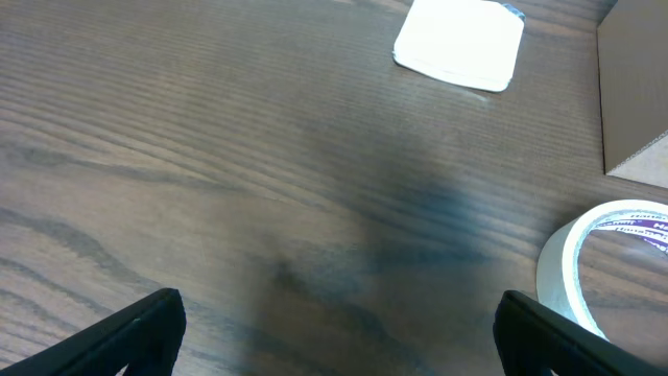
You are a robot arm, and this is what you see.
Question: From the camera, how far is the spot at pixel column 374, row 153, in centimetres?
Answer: About 21.0 cm

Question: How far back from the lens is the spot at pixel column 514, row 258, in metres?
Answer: About 0.180 m

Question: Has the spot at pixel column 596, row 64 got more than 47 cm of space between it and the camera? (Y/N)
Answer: N

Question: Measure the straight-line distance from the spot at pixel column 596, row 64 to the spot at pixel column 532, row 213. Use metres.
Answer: About 0.136 m

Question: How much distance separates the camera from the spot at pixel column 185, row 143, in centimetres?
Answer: About 21.5 cm

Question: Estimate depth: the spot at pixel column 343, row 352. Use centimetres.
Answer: About 16.2 cm

